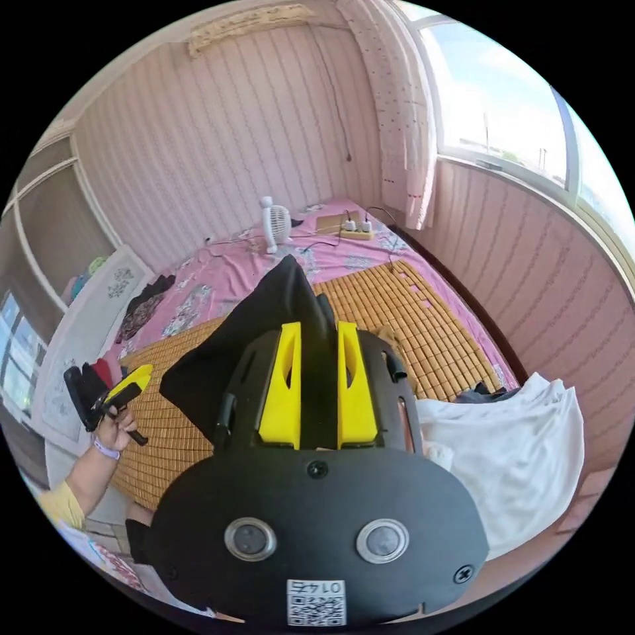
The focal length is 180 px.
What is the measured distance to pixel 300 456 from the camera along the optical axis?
0.047 m

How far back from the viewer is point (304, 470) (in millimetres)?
43

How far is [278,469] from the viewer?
43 millimetres

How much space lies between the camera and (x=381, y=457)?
4.6cm

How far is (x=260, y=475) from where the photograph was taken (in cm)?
4.1

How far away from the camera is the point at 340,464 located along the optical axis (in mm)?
45
